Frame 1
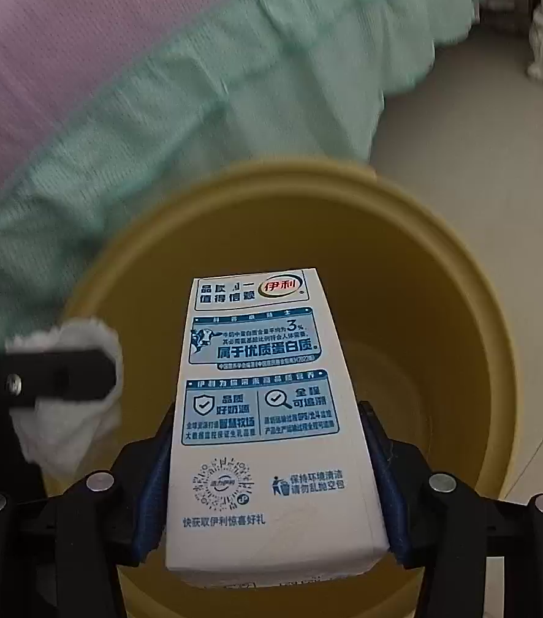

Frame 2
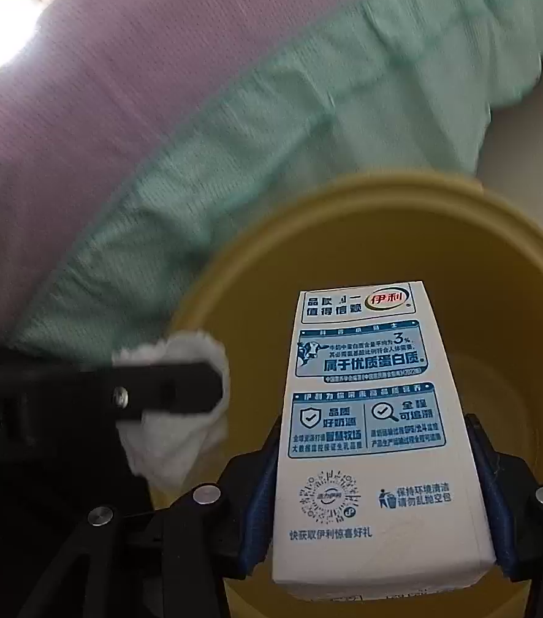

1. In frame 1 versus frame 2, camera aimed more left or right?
right
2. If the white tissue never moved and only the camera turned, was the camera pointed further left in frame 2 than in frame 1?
yes
